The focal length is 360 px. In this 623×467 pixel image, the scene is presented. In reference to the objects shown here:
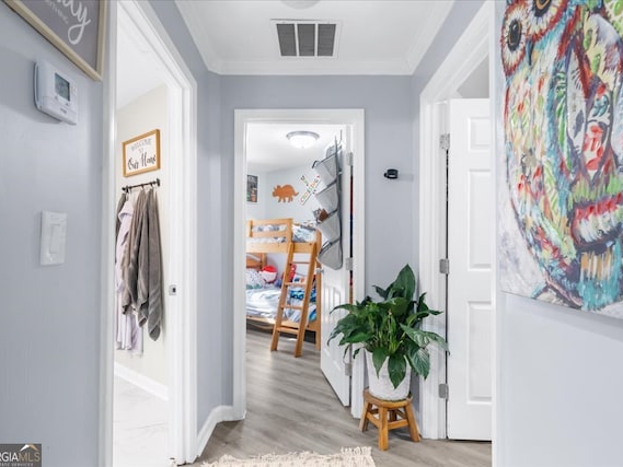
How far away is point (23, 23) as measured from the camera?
0.79 m

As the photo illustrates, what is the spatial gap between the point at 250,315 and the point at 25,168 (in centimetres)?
417

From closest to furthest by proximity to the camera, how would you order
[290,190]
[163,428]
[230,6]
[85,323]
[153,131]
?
[85,323] < [230,6] < [163,428] < [153,131] < [290,190]

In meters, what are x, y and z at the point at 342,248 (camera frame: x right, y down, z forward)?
(0.23, 0.11, 2.70)

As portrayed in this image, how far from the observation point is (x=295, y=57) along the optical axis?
2381 millimetres

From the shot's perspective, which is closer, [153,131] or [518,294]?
[518,294]

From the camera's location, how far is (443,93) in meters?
2.02

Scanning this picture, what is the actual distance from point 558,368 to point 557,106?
706 mm

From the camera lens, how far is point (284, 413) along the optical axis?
2.51 metres

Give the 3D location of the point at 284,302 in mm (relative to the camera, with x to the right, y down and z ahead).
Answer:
(-326, 831, 4383)

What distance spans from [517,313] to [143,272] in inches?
96.6

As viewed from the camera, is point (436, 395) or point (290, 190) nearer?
point (436, 395)

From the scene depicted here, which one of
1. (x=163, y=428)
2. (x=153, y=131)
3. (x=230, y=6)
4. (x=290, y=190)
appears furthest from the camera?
(x=290, y=190)

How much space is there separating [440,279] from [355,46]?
1.53 metres

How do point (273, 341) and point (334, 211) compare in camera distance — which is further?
point (273, 341)

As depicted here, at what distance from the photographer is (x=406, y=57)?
237 centimetres

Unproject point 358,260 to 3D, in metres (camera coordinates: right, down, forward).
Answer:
(0.32, 0.18, 2.42)

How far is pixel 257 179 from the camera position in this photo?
21.4 feet

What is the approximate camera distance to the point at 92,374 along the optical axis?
3.45 ft

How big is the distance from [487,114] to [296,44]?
1.22m

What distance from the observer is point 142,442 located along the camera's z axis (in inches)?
85.4

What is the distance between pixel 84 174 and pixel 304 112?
1.69 meters

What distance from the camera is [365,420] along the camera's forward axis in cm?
225
